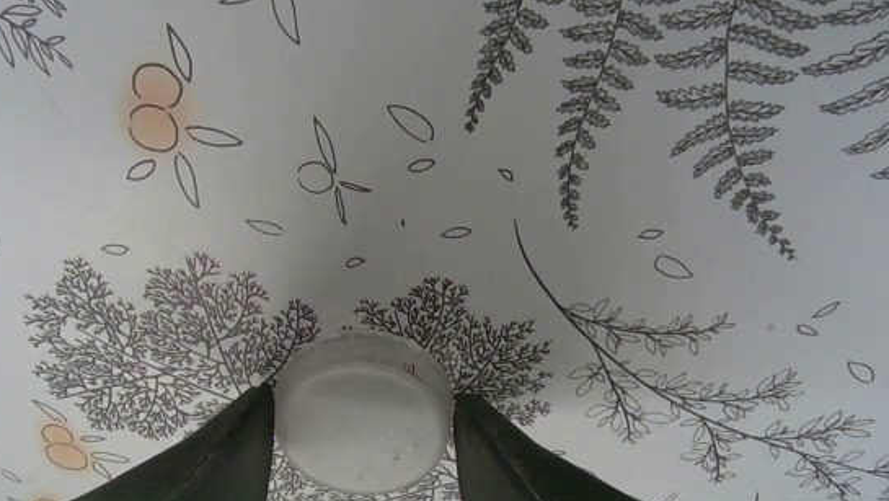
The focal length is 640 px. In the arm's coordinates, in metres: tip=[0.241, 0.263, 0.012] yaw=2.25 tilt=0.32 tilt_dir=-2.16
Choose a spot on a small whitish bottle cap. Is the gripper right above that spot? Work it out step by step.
Small whitish bottle cap: pixel (364, 413)
Going straight down, the gripper lands at: (362, 403)
Offset right in the image ≈ 0.001 m
Offset up in the image ≈ 0.004 m
Image right, in the arm's axes = (cos(yaw), sin(yaw)) = (cos(2.25), sin(2.25)) = (-0.628, 0.778)
Image up, in the arm's axes = (-sin(yaw), cos(yaw)) = (-0.778, -0.628)
Move = offset right · image right + offset up · image up = 0.001 · (-0.628, 0.778) + 0.004 · (-0.778, -0.628) = (-0.004, -0.002) m
Target = tip + move = (0.241, 0.263) + (-0.004, -0.002) = (0.237, 0.261) m
Length of the move = √((-0.004)² + (-0.002)²) = 0.004 m
Lined up (within 0.02 m)? 0.004 < 0.02, so yes
